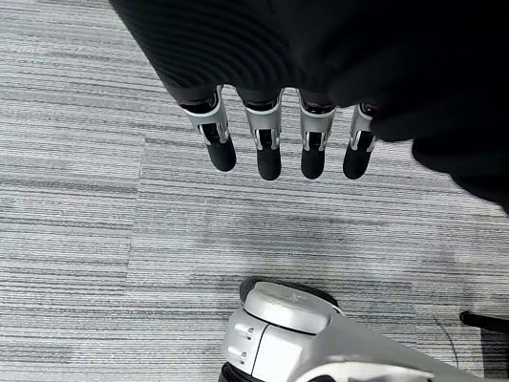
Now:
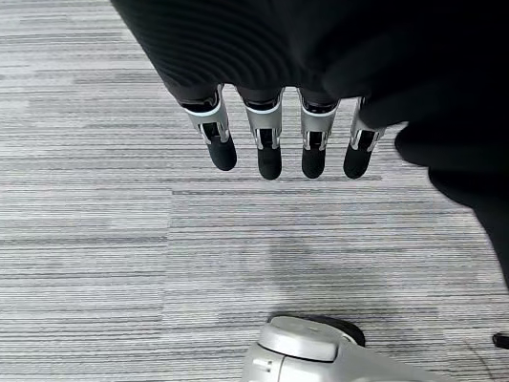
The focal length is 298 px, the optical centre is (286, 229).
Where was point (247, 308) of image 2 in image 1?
[221, 271]
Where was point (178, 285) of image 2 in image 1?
[146, 240]
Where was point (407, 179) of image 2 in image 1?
[398, 153]
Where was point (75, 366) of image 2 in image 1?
[27, 319]
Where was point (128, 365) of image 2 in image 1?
[86, 321]
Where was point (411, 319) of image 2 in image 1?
[385, 292]
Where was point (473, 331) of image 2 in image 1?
[442, 308]
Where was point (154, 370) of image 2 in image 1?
[114, 327]
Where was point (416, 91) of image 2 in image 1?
on the gripper
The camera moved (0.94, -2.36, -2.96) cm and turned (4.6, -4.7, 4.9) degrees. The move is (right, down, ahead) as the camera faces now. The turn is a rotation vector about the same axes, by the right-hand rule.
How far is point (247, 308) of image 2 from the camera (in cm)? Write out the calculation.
Same point in image 1: (221, 271)
Lens distortion: small
Corrected for the turn = (221, 271) rotated by (-4.6, 4.7, -4.9) degrees = (250, 299)
Disparity in y = 299 − 308 = -9 px, too small to triangulate
Depth ≈ 56.8 cm
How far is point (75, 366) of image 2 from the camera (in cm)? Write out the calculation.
Same point in image 1: (27, 319)
Lens distortion: small
Corrected for the turn = (27, 319) rotated by (-4.6, 4.7, -4.9) degrees = (69, 359)
Disparity in y = 359 − 366 = -7 px, too small to triangulate
Depth ≈ 53.5 cm
